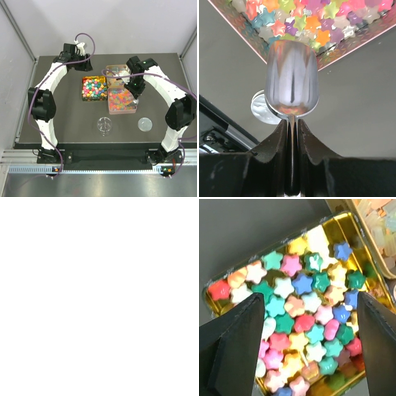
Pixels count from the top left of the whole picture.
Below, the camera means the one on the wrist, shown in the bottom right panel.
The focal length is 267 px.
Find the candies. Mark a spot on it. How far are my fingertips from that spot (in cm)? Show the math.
Where the fingertips would meet: at (309, 299), depth ≈ 14.9 cm
Candies: at (297, 319), depth ≈ 29.9 cm
Ahead = object depth - fingertip depth = 29.9 - 14.9 = 15.0 cm
Right of the fingertips ≈ -1.3 cm
Down from the fingertips ≈ 4.2 cm
Straight-line distance = √(ahead² + right² + down²) = √(15.0² + (-1.3)² + 4.2²) = 15.6 cm
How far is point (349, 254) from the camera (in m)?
0.320
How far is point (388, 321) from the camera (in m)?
0.100
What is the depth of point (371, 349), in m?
0.114
